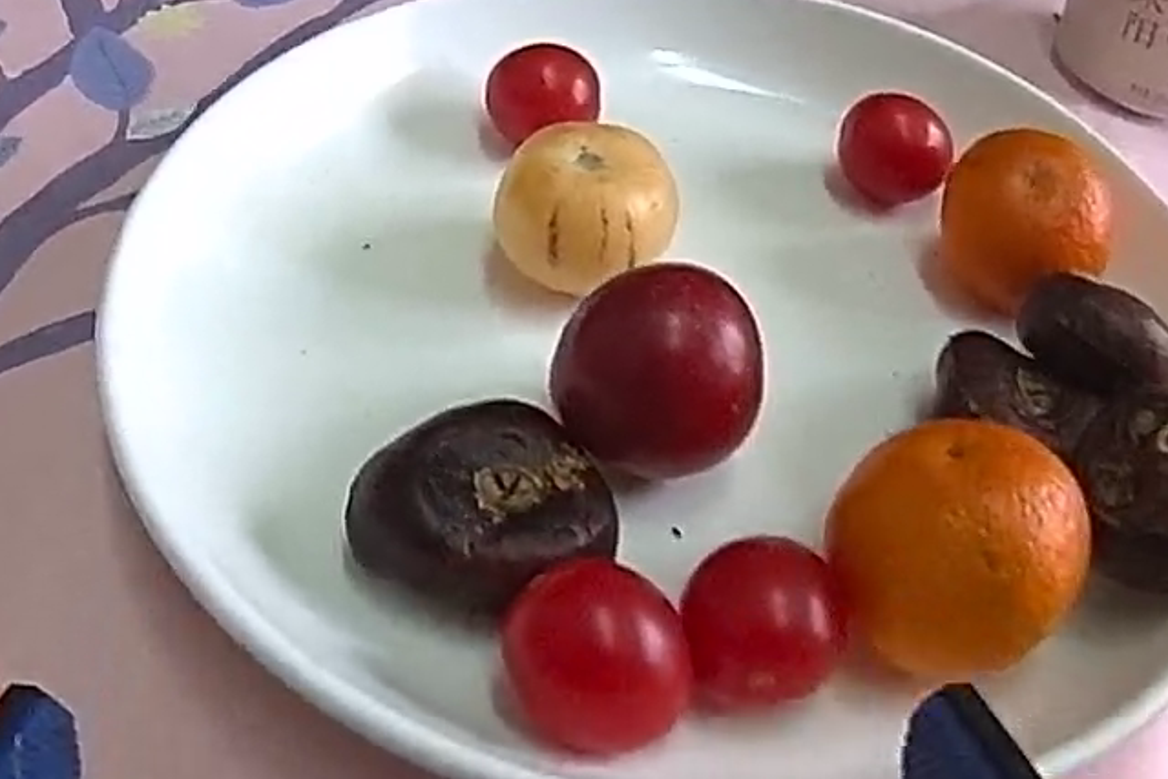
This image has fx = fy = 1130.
- Suppose a camera move to centre the white plate at x=305, y=290 is too large. Which side of centre will the white plate at x=305, y=290 end up on, left or right?
(1) right
(2) left
- (1) right
- A curtain is raised over the photo from its bottom edge. Which of the red apple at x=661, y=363 or the red tomato at x=599, y=677 gets covered first?
(1) the red tomato
(2) the red apple
- (1) the red tomato
- Which is safer from a crop that removes the top part of the photo, the red apple or the red tomato at x=599, y=677?
(1) the red tomato
(2) the red apple
- (1) the red tomato
